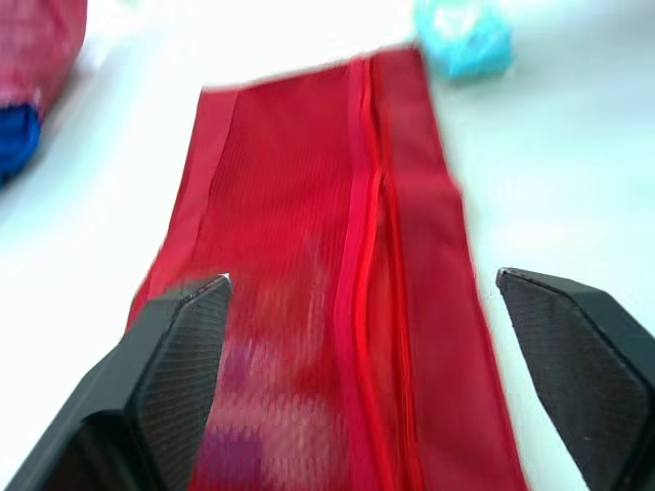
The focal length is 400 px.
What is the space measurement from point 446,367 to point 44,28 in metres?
0.483

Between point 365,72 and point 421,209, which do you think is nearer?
point 421,209

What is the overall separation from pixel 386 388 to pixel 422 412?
0.051 ft

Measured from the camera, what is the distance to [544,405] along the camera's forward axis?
3.28 inches

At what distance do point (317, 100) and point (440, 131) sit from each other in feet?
0.296

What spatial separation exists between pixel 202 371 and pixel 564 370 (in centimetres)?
7.1

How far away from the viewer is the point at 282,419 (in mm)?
157

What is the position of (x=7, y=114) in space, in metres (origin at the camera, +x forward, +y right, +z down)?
(0.332, -0.274, -0.113)

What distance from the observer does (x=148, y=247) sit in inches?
9.54

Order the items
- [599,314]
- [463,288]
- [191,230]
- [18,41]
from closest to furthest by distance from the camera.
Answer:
[599,314] < [463,288] < [191,230] < [18,41]

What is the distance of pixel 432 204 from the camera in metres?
0.200

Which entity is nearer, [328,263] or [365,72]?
[328,263]

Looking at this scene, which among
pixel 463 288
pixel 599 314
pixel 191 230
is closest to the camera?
pixel 599 314

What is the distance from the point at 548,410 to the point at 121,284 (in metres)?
0.223

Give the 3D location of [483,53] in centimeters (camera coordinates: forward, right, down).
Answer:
(24.6, 9.4, -12.0)

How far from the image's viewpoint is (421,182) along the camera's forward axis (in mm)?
209

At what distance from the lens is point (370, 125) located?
0.242 meters

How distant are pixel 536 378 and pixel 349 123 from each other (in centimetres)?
19.7

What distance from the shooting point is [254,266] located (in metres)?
0.201

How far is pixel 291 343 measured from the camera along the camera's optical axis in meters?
0.172

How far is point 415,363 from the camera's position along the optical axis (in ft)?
0.515

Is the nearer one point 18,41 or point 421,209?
point 421,209

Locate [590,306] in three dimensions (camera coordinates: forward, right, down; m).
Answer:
(0.071, 0.046, 0.011)
